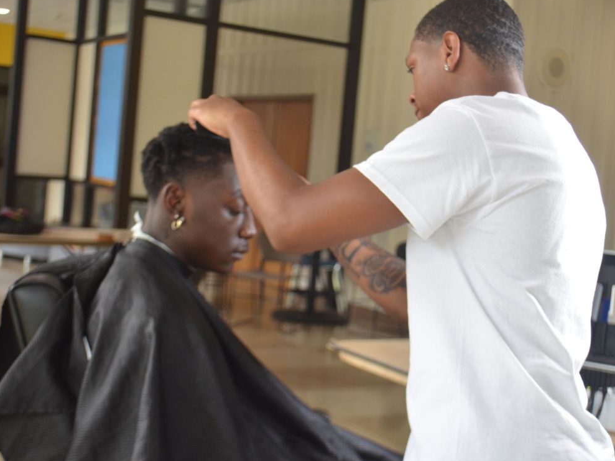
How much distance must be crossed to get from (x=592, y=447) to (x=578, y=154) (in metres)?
0.36

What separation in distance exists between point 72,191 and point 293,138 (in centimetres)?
220

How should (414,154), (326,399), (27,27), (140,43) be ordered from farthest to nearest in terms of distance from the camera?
(27,27) → (140,43) → (326,399) → (414,154)

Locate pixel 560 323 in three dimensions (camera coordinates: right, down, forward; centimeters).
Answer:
(31, 11, 101)

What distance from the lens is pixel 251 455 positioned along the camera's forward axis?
157 cm

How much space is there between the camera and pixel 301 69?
290 inches

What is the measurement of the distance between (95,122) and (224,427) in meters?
5.45

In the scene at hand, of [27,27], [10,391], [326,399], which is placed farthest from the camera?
[27,27]

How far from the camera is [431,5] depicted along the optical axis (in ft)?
23.3

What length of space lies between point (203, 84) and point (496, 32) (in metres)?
5.19

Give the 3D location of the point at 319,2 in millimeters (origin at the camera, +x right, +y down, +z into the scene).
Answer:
(106, -1940, 7138)

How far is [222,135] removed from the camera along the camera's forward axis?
121 cm

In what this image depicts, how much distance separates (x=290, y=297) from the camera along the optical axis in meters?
7.96

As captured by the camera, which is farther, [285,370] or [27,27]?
[27,27]

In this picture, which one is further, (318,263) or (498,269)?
(318,263)

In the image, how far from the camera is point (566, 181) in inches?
39.9

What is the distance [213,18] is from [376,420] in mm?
3272

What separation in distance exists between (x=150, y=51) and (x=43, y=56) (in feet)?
5.14

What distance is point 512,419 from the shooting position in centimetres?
97

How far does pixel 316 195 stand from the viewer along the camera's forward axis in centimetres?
101

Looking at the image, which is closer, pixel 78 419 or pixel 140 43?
pixel 78 419

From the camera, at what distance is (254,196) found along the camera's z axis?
107 centimetres

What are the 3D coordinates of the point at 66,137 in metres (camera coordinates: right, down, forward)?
(-2.01, -0.78, 7.09)
